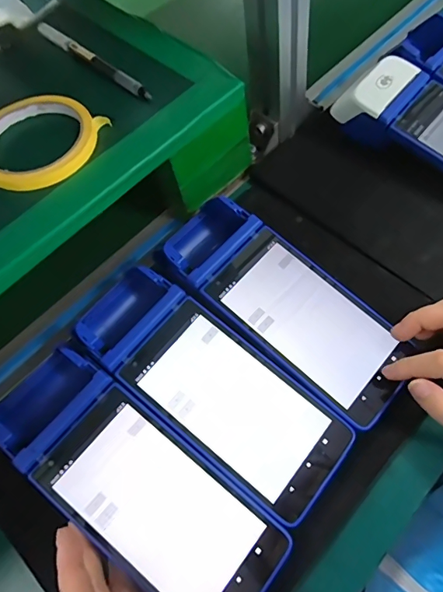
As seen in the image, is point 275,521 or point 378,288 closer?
point 275,521

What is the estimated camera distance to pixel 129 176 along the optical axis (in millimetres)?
353

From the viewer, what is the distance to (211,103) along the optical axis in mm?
370

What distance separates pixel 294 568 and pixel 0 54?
49.0 centimetres

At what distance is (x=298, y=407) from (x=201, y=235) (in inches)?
6.91

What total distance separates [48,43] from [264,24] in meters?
0.199

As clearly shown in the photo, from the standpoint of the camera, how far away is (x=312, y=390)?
1.020ft

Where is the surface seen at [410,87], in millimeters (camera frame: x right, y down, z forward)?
(182, -200, 405)

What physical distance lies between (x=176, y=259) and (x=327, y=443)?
0.176 m

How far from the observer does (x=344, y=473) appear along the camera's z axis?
0.305 meters

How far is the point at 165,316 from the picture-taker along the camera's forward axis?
1.094ft

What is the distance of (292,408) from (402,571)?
14.9 centimetres

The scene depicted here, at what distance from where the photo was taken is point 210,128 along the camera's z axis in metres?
0.380

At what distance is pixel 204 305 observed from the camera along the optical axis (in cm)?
33.5

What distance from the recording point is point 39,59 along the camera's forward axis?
407mm

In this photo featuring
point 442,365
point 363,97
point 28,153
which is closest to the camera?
point 442,365

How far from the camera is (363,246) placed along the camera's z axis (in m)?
0.388

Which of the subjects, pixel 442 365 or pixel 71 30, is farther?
pixel 71 30

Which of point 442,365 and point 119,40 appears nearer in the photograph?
point 442,365

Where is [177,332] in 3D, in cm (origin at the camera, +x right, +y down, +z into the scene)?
(-3.2, 2.7, 33.1)

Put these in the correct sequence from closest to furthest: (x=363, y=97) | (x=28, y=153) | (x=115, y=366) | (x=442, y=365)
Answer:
(x=442, y=365) → (x=115, y=366) → (x=28, y=153) → (x=363, y=97)

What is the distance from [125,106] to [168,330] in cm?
19.1

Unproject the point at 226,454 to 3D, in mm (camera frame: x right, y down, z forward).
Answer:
(4, 108, 299)
